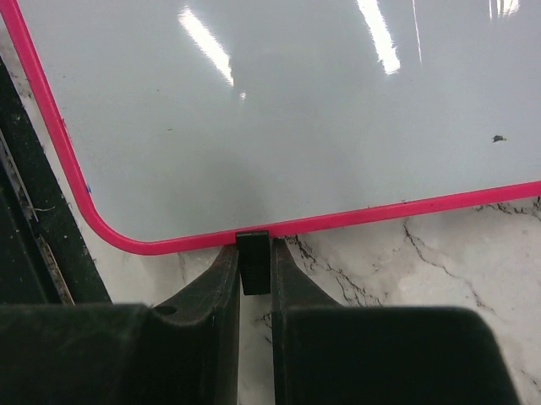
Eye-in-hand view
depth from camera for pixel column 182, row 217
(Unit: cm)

13.0 cm

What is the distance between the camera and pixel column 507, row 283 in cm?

15.1 cm

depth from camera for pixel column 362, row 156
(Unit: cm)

12.6 cm

